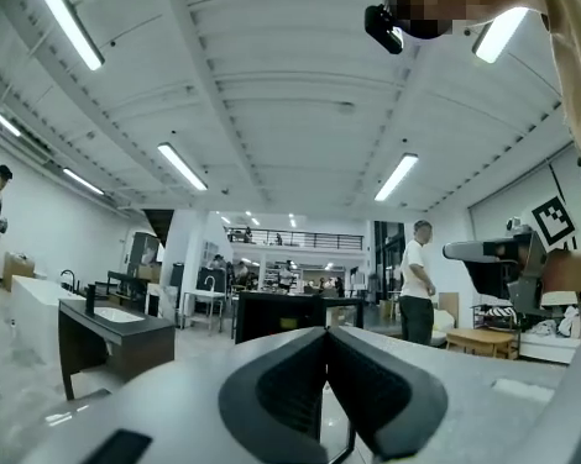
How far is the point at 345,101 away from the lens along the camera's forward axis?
5.407 feet

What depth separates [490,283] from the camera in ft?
0.605

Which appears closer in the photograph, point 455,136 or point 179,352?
point 455,136

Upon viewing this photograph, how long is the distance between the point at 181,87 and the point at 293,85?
4.055ft

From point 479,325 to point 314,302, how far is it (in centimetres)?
309.5

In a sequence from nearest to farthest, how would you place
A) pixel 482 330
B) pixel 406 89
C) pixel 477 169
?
1. pixel 406 89
2. pixel 482 330
3. pixel 477 169

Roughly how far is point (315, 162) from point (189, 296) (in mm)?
3711

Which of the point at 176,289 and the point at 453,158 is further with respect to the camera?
the point at 176,289

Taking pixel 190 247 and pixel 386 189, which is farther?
pixel 190 247

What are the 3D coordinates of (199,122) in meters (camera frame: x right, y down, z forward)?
(-1.216, -1.387, 2.168)

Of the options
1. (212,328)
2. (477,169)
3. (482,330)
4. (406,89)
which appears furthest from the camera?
(212,328)

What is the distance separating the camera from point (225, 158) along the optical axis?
9.452 feet

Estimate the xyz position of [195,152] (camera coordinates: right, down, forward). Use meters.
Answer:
(-1.530, -1.242, 2.774)

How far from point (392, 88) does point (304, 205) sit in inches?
120.99

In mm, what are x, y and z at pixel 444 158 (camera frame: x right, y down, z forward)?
(2222, -1119, 2058)

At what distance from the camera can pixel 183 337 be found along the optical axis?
294.3 cm

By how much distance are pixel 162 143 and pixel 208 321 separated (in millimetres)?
3216

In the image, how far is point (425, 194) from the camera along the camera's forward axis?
3.073m

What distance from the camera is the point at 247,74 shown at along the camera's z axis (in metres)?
1.508

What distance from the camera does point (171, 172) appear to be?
11.074 feet

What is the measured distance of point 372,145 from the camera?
217.9 cm

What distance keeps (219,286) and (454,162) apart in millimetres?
5207

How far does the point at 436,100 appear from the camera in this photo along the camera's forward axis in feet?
4.284
